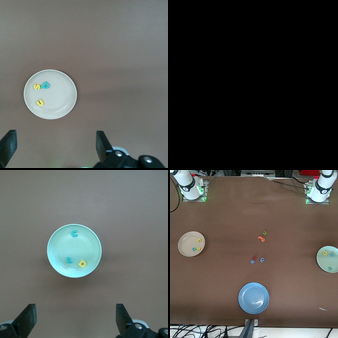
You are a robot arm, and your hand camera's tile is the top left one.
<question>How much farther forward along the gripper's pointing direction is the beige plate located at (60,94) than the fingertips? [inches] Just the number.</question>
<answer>14</answer>
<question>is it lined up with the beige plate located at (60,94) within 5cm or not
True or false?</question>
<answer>True</answer>
